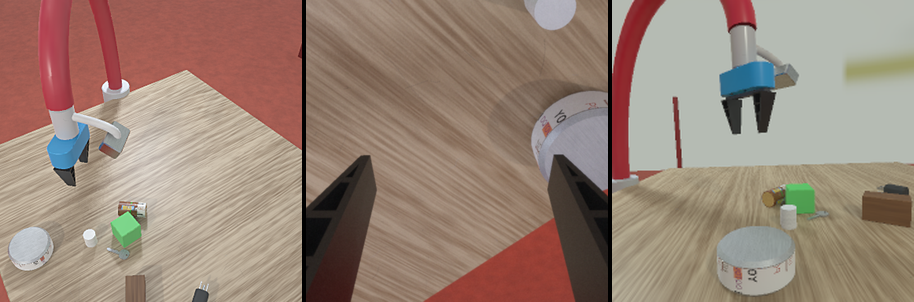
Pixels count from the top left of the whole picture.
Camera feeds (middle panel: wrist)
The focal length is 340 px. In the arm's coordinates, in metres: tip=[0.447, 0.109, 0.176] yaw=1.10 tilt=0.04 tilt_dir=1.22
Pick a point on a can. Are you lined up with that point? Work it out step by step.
Can: pixel (591, 137)
Spot straight below the gripper: (453, 34)
Gap right in the picture ~ 0.101 m
Gap up in the picture ~ -0.069 m
Picture right, in the arm's axes = (cos(yaw), sin(yaw)) = (cos(1.10), sin(1.10)) = (0.454, 0.891)
Picture up, in the arm's axes = (-sin(yaw), cos(yaw)) = (-0.891, 0.454)
Move = gap right * picture right + gap up * picture up = 0.101 * (0.454, 0.891) + (-0.069) * (-0.891, 0.454) = (0.107, 0.059) m
Target = tip + move = (0.447, 0.109) + (0.107, 0.059) = (0.554, 0.168) m
Distance to move = sqrt(0.107**2 + 0.059**2) = 0.122 m
Lined up (within 0.02 m)? 0.122 >= 0.02, so no
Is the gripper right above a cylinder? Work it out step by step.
Cylinder: pixel (549, 3)
Spot straight below the gripper: (453, 34)
Gap right in the picture ~ 0.057 m
Gap up in the picture ~ 0.028 m
Picture right, in the arm's axes = (cos(yaw), sin(yaw)) = (cos(1.10), sin(1.10)) = (0.454, 0.891)
Picture up, in the arm's axes = (-sin(yaw), cos(yaw)) = (-0.891, 0.454)
Move = gap right * picture right + gap up * picture up = 0.057 * (0.454, 0.891) + 0.028 * (-0.891, 0.454) = (0.001, 0.063) m
Target = tip + move = (0.447, 0.109) + (0.001, 0.063) = (0.448, 0.172) m
Distance to move = sqrt(0.001**2 + 0.063**2) = 0.063 m
Lined up (within 0.02 m)? 0.063 >= 0.02, so no
